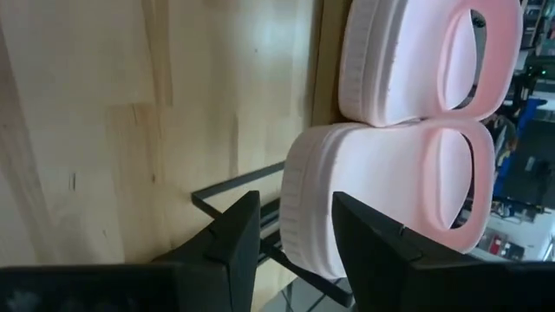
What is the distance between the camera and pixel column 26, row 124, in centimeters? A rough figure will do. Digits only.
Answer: 17
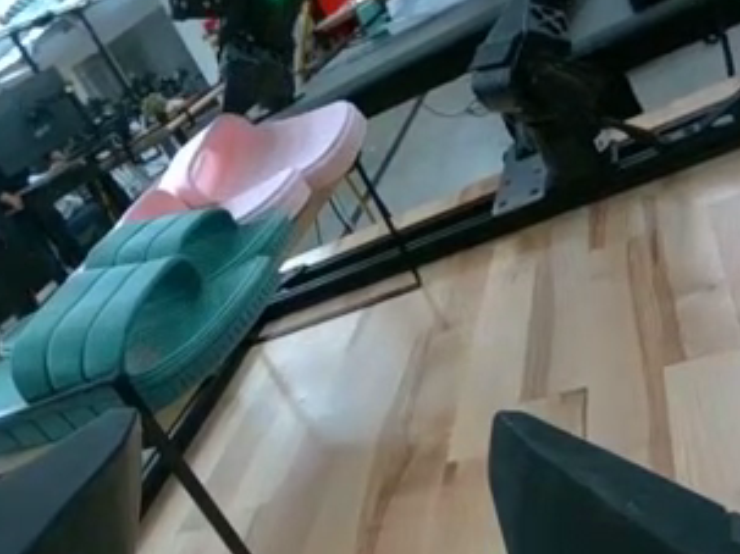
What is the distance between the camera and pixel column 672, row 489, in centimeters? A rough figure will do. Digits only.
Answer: 8
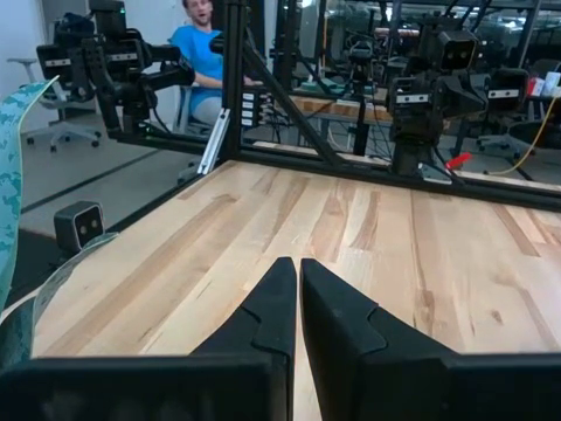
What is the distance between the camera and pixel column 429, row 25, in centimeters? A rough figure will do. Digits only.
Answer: 58
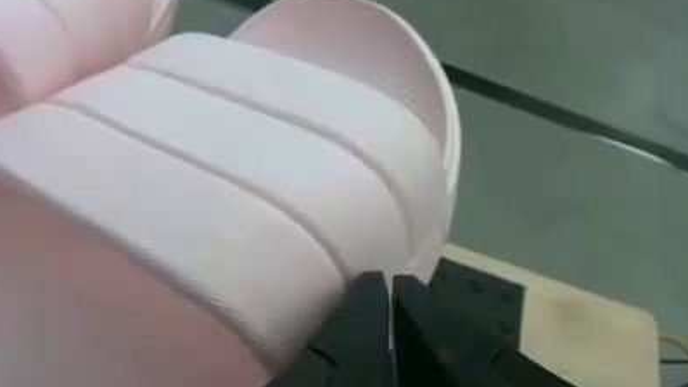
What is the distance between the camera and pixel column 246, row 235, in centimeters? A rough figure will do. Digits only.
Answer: 11
